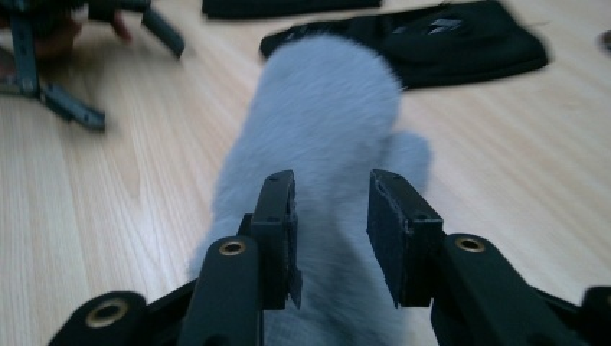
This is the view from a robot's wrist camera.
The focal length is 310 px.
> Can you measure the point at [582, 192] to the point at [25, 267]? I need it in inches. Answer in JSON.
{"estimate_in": 13.6}
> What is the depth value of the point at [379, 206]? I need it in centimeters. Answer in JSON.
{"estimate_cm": 9.3}
